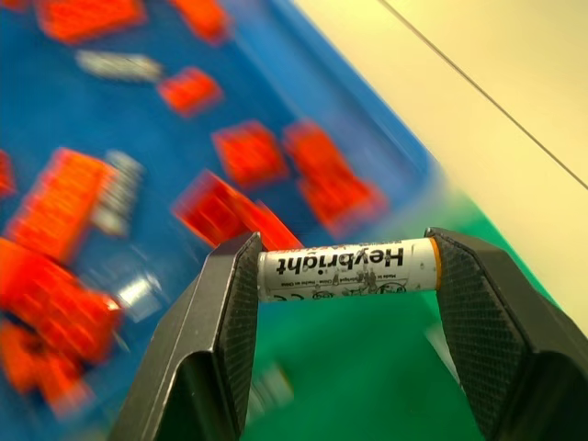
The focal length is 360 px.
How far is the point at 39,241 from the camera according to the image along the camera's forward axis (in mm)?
199

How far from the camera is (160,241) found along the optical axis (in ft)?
0.68

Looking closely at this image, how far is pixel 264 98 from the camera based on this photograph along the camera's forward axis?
24.1 cm

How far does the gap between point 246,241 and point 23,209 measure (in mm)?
189

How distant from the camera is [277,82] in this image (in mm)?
245

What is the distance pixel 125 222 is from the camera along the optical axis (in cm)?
21.0

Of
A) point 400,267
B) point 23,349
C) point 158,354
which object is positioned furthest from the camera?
point 23,349

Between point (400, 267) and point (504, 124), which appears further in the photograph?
point (504, 124)

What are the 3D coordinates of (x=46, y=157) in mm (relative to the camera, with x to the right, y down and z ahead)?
(-153, -39, 226)

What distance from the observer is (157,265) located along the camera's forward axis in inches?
7.96

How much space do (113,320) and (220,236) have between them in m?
0.07

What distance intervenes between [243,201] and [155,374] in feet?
0.51

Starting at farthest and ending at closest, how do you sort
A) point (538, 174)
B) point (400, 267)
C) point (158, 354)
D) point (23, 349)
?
point (538, 174) → point (23, 349) → point (400, 267) → point (158, 354)

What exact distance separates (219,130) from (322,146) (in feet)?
0.22

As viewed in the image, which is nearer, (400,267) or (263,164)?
(400,267)

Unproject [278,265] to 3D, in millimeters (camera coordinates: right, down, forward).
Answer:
(-3, 12, 95)

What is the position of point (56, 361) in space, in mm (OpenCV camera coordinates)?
(-113, 69, 174)

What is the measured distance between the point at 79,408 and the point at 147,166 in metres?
0.13

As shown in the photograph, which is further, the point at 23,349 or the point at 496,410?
the point at 23,349

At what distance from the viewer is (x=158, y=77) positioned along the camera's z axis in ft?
0.83

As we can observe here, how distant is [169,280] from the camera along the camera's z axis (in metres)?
0.20

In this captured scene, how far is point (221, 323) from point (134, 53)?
0.848ft

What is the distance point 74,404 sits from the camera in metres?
0.17
